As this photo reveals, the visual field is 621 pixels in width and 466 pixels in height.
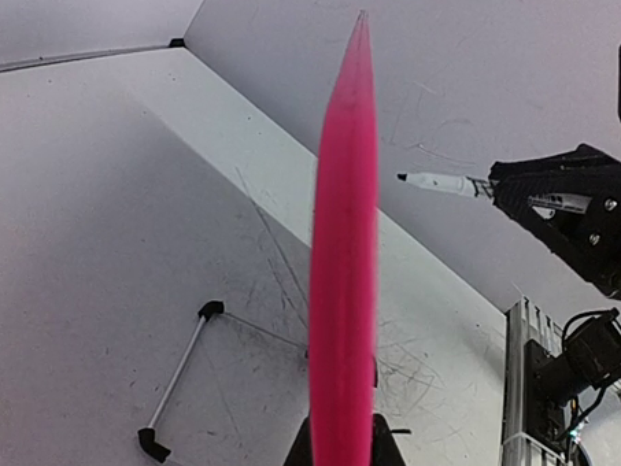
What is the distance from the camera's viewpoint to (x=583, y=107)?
56.5 cm

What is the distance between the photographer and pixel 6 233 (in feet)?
1.05

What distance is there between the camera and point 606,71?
532 millimetres

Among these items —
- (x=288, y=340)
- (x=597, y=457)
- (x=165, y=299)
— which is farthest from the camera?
(x=597, y=457)

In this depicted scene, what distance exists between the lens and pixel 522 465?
446 mm

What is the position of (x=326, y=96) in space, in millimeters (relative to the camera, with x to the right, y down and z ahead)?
(25, -217, 723)

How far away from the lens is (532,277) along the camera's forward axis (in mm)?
689

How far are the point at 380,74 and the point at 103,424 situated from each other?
1.949ft

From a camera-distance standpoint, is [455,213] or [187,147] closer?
[187,147]

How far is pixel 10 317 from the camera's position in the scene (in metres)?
0.28

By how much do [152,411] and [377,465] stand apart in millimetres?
271

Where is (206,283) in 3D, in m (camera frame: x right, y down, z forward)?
(-0.094, 0.046, 0.413)

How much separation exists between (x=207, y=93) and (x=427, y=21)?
34.3cm

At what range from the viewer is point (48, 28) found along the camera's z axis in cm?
50.0

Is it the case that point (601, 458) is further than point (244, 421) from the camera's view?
Yes

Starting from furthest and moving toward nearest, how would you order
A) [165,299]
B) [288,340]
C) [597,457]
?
[597,457] → [288,340] → [165,299]

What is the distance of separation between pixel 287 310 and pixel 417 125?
377mm

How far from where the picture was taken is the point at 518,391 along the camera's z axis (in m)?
0.54

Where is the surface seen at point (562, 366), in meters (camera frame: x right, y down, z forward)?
(0.322, 0.180, 0.530)

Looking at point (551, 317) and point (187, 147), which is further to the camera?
point (551, 317)

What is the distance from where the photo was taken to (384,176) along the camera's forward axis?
0.73 metres

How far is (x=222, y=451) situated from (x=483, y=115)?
0.56 meters

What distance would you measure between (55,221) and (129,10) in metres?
0.41
